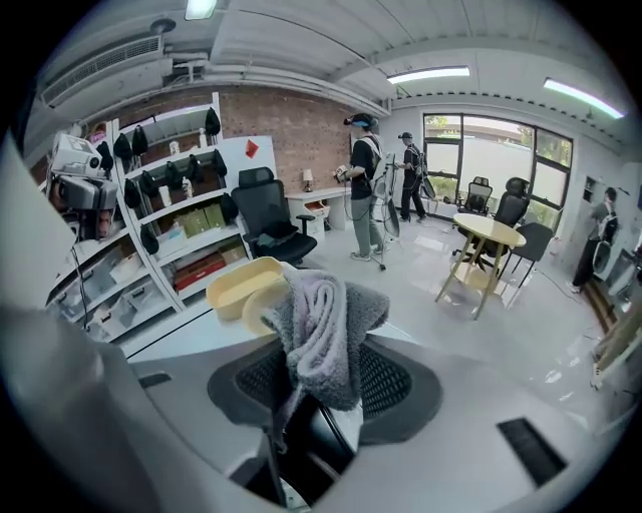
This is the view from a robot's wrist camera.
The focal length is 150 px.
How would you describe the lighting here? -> Bright, with ceiling lights and daylight
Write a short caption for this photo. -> A gripper holds a grey towel in a bright room with shelves, chairs and people standing in the background.
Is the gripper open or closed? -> Closed on the cloth
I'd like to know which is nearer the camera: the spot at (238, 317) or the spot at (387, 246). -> spot at (238, 317)
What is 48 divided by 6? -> 8
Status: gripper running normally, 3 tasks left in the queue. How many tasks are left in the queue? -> There are 3 tasks left in the queue.
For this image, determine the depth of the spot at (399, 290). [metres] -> 1.43
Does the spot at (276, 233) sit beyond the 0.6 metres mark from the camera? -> Yes
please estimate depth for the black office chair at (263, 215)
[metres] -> 1.45
